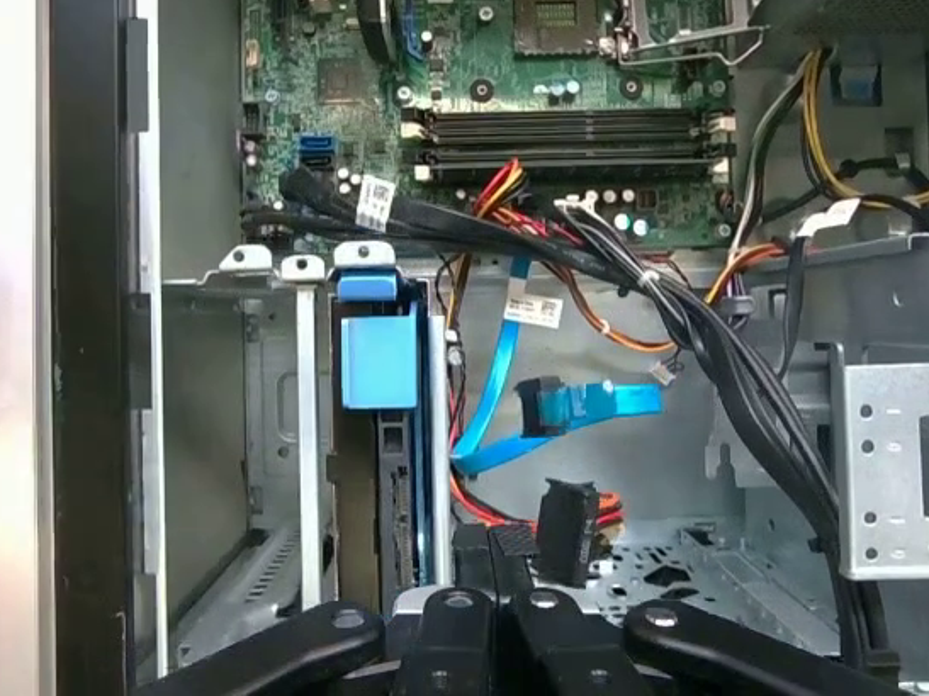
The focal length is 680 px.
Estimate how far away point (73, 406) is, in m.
0.18
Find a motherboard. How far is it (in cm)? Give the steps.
Pixel: (444, 29)
Edge pixels: (244, 62), (728, 65)
Apparent span = sqrt((728 - 244)^2 + (65 - 62)^2) = 484 px
Actual span ≈ 24.2 cm
Distance = focal length * actual span / apparent span = 680 * 24.2 / 484 = 34.0 cm
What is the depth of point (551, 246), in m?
0.27
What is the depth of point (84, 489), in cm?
17.6
